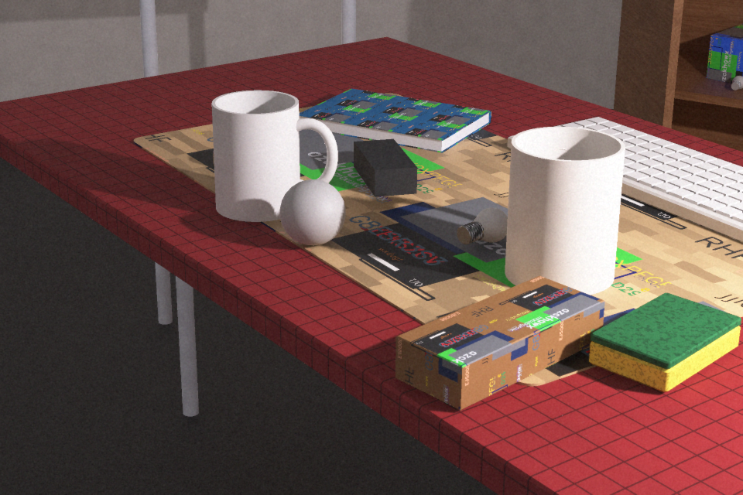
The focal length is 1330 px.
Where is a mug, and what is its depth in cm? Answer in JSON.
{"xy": [260, 152], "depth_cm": 117.4}
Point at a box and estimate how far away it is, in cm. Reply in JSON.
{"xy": [498, 341], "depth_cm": 90.6}
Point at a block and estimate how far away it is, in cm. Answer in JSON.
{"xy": [385, 168], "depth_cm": 125.7}
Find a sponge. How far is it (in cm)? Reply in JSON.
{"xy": [664, 341], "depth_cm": 92.8}
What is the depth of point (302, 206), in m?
1.116
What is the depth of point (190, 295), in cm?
224.3
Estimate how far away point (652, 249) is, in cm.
114.6
